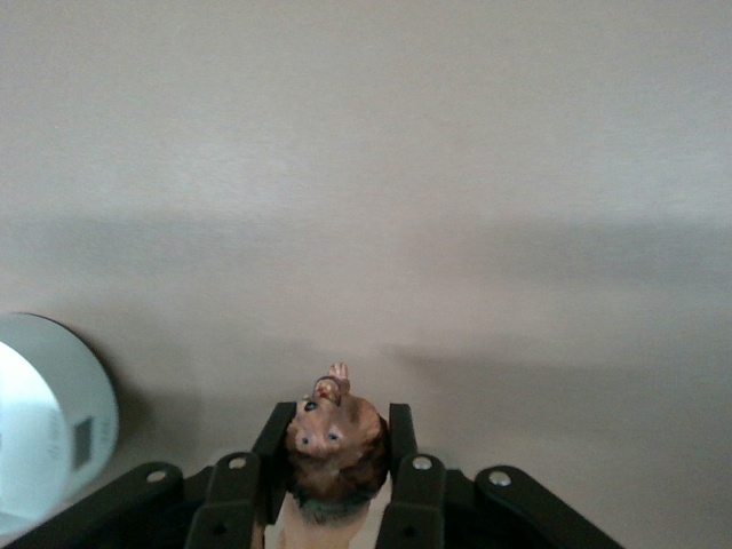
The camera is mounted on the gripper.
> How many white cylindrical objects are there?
One
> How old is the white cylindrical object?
Can't tell from the photo
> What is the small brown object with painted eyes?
A figurine
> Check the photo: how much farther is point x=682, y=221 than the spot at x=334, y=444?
3.4 inches
